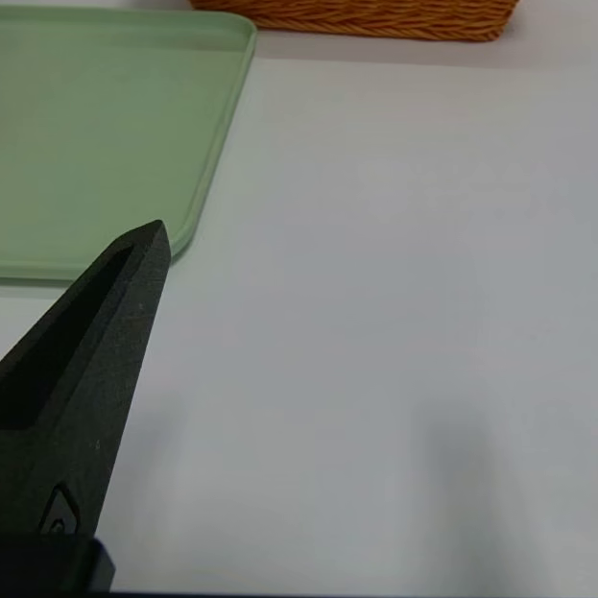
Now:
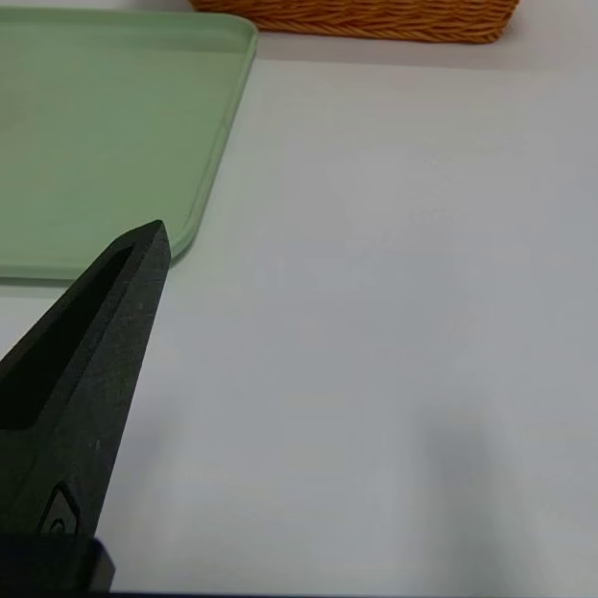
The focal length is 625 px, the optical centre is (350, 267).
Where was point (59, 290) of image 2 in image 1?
[59, 290]
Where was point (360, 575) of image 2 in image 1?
[359, 579]
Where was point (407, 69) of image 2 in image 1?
[407, 67]
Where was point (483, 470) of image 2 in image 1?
[483, 473]
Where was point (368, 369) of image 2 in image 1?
[367, 370]
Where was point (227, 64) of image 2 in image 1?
[225, 63]
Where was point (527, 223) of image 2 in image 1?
[527, 222]
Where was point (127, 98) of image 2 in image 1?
[125, 97]
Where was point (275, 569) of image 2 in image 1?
[273, 573]
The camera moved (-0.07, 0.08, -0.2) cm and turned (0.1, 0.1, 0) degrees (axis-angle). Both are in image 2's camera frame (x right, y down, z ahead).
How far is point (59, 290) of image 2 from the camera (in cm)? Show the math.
Match in image 1: (59, 290)
Lens distortion: small
Without the rotation = (59, 290) rotated by (-0.1, -0.1, 0) degrees = (58, 291)
Parallax in x = 58 − 59 = -1 px, too small to triangulate
Depth by eye ≈ 25.5 cm
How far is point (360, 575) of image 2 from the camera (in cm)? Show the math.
Match in image 1: (359, 579)
Lens distortion: small
Without the rotation = (359, 579) rotated by (-0.1, -0.1, 0) degrees = (358, 580)
Parallax in y = 580 − 575 = 5 px, too small to triangulate
Depth by eye ≈ 17.9 cm
